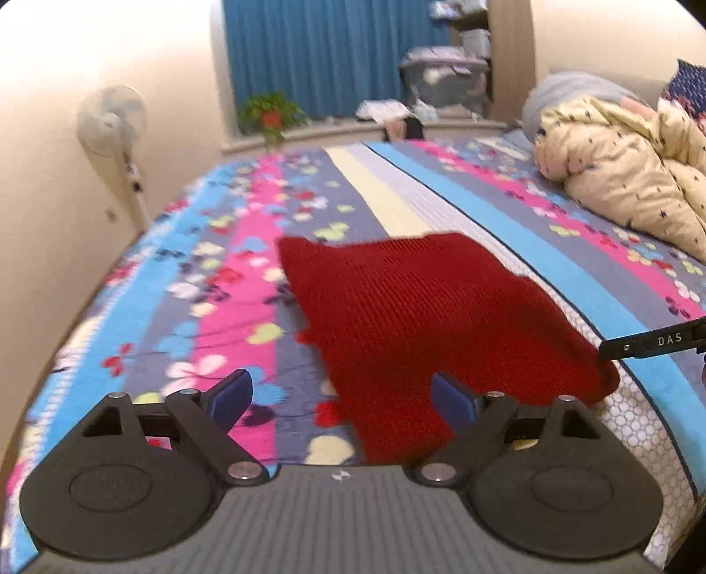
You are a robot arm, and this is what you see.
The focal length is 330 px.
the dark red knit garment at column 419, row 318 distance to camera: 280 mm
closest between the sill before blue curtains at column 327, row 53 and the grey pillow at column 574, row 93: The grey pillow
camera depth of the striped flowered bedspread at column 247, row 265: 574 mm
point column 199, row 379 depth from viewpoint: 348 mm
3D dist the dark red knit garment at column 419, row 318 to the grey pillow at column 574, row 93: 1076 mm
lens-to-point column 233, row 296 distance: 490 mm
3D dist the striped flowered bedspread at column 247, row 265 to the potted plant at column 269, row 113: 1783 mm
